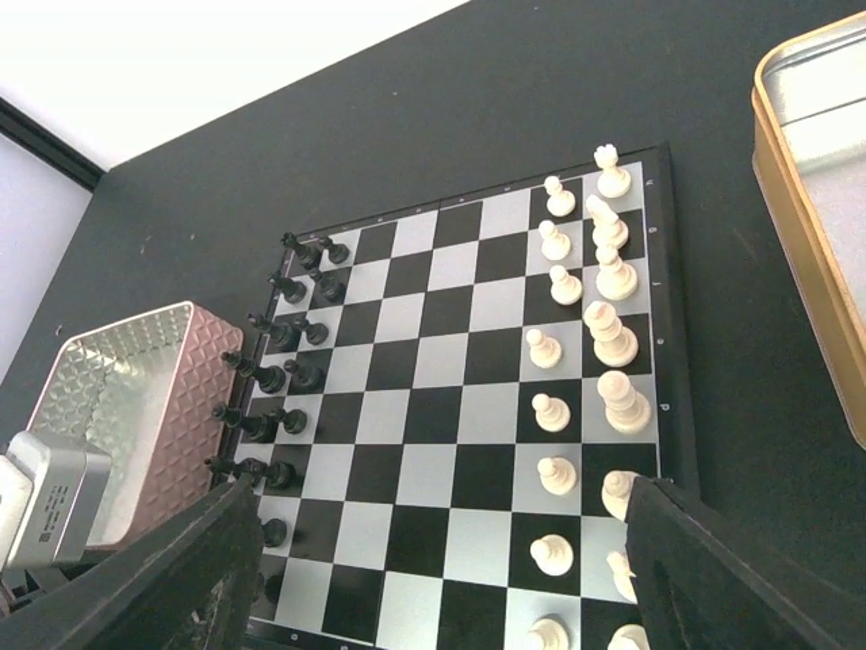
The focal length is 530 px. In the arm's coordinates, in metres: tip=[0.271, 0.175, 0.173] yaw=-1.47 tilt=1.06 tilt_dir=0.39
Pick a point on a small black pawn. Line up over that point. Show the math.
Small black pawn: at (292, 290)
Where the gripper would land: (612, 583)
Error right in the image ≈ -0.185 m
Error up in the image ≈ 0.195 m
Image right, in the arm's axes = (cos(yaw), sin(yaw)) = (cos(-1.47), sin(-1.47)) = (0.101, -0.995)
Image up, in the arm's axes = (-sin(yaw), cos(yaw)) = (0.995, 0.101)
Move = error right × image right + error up × image up = -0.185 × (0.101, -0.995) + 0.195 × (0.995, 0.101) = (0.175, 0.204) m
New position = tip + move = (0.271, 0.175) + (0.175, 0.204) = (0.446, 0.379) m
Distance to move = √(0.175² + 0.204²) = 0.269 m
Lined up to begin with (within 0.02 m)? 0.269 ≥ 0.02, so no
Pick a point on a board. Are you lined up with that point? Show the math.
Board: at (416, 507)
Where the gripper would land: (612, 583)
Error right in the image ≈ -0.090 m
Error up in the image ≈ 0.039 m
Image right, in the arm's axes = (cos(yaw), sin(yaw)) = (cos(-1.47), sin(-1.47)) = (0.101, -0.995)
Image up, in the arm's axes = (-sin(yaw), cos(yaw)) = (0.995, 0.101)
Move = error right × image right + error up × image up = -0.090 × (0.101, -0.995) + 0.039 × (0.995, 0.101) = (0.030, 0.093) m
New position = tip + move = (0.271, 0.175) + (0.030, 0.093) = (0.301, 0.268) m
Distance to move = √(0.030² + 0.093²) = 0.098 m
Lined up (within 0.02 m)? 0.098 ≥ 0.02, so no
